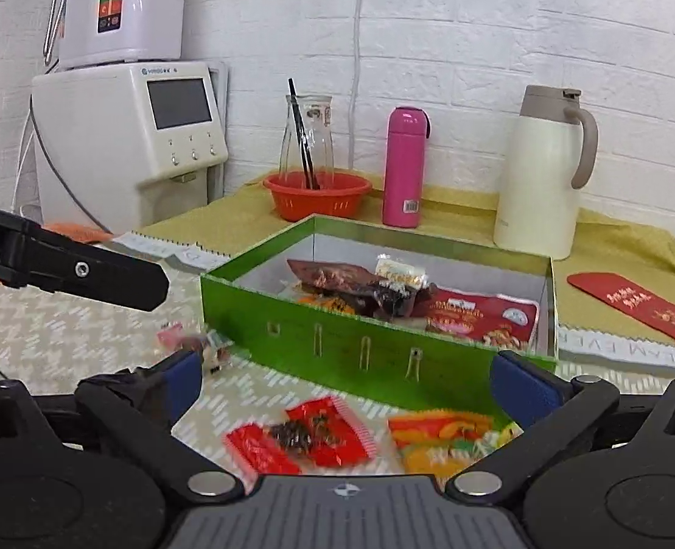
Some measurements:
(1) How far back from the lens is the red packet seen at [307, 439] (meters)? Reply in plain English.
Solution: In this image, the depth of the red packet seen at [307, 439] is roughly 0.277 meters.
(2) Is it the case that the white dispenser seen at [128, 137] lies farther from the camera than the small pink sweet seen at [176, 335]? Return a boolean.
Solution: True
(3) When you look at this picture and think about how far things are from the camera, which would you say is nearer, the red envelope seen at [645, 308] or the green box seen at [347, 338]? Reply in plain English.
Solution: Between the red envelope seen at [645, 308] and the green box seen at [347, 338], the lens is nearest to the green box.
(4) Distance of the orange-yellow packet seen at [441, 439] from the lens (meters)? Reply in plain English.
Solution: The orange-yellow packet seen at [441, 439] appears at a camera distance of 0.274 meters.
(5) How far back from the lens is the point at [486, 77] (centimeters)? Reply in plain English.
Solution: From the lens, the point at [486, 77] is about 68.3 centimeters away.
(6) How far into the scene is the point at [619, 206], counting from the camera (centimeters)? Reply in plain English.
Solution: Seen from the camera, the point at [619, 206] lies at a depth of 66.0 centimeters.
